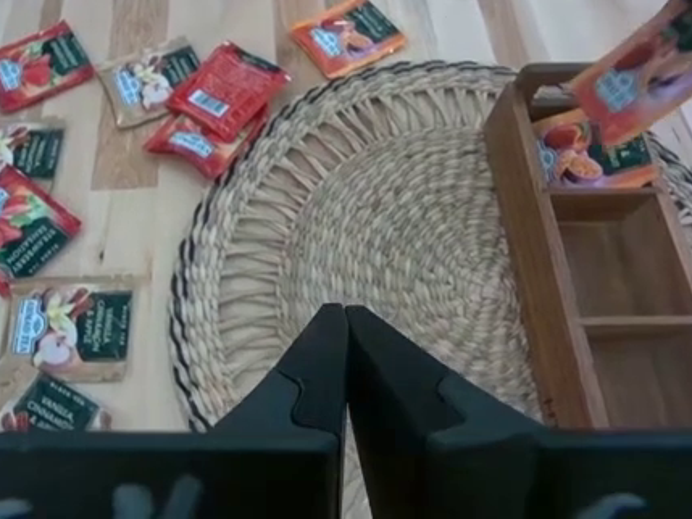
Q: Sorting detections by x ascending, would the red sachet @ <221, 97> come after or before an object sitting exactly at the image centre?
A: Before
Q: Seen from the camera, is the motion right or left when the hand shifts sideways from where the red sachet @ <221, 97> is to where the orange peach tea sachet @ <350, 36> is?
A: Right
